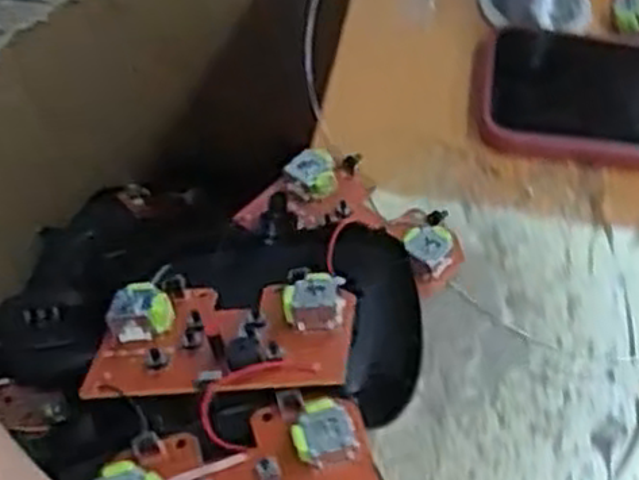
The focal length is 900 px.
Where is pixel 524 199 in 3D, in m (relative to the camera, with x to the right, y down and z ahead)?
(0.097, -0.020, 0.417)

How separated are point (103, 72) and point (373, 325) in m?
0.622

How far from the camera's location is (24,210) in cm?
94.0

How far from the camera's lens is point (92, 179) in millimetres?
983

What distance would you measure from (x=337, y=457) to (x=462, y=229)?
0.129 m

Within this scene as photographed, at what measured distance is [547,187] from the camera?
424 millimetres

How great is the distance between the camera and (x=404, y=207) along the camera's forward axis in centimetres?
42.4

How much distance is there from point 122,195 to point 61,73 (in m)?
0.132

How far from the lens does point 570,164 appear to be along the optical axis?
433 millimetres

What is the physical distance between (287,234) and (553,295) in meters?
0.117

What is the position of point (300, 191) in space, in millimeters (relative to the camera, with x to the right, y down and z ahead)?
(-5, -21, 420)

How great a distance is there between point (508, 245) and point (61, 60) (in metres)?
0.602

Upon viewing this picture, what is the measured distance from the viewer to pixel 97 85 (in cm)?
93.0

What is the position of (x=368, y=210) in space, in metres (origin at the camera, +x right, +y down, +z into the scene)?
(0.024, -0.013, 0.416)

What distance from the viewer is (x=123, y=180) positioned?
3.248 ft

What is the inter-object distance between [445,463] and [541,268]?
0.103 metres

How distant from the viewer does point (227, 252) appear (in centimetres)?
39.6

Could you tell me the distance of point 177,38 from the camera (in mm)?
914
